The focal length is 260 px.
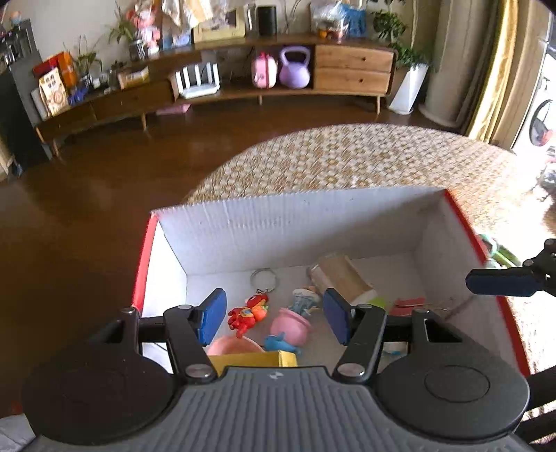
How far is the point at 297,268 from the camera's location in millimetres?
289

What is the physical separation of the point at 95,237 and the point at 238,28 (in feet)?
4.894

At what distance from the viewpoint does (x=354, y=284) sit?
9.11 inches

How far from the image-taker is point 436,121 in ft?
5.022

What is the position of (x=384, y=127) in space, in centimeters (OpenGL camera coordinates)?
(23.8, 22.6, -49.8)

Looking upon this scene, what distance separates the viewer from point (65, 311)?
80.2 cm

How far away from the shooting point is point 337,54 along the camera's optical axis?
1.227 metres

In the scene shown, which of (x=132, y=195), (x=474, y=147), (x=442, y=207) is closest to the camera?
(x=442, y=207)

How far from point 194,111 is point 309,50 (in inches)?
35.16

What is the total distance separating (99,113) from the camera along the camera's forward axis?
1.312 meters

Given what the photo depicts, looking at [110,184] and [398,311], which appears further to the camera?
[110,184]

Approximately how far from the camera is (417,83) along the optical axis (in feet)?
4.570

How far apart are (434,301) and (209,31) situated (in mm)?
1817

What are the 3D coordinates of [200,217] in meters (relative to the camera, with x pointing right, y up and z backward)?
(-0.064, 0.012, -0.218)

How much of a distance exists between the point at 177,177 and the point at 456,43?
6.387 feet

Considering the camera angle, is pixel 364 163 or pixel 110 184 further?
pixel 110 184

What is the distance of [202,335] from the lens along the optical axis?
0.347 feet

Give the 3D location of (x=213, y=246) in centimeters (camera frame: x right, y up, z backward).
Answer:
(-6.0, -1.5, -25.0)

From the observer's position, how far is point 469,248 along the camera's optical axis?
0.185 metres

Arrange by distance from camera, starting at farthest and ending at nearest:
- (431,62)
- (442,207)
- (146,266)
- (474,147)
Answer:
(431,62) > (474,147) > (442,207) > (146,266)

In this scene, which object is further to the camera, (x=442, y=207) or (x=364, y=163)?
(x=364, y=163)

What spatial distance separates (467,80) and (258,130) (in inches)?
58.43

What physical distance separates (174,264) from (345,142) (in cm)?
36.9
